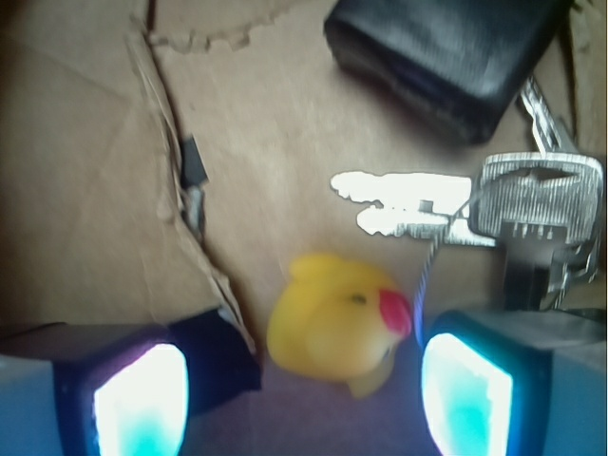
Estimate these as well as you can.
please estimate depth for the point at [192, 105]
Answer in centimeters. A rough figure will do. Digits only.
10
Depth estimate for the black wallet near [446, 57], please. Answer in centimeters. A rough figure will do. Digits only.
7
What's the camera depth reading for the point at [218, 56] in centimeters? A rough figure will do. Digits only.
10
